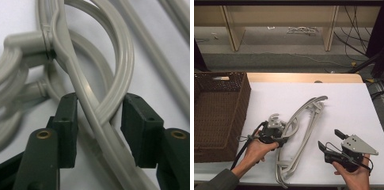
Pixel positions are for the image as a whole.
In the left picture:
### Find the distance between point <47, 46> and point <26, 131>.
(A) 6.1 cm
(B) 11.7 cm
(A) 6.1 cm

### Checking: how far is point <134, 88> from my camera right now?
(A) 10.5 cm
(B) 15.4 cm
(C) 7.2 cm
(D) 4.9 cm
(B) 15.4 cm

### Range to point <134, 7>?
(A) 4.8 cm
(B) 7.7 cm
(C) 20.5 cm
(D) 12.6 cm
(C) 20.5 cm

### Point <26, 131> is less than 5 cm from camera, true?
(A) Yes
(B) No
(B) No

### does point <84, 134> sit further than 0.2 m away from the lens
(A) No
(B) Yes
(A) No

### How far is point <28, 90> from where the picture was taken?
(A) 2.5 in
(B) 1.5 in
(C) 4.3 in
(C) 4.3 in

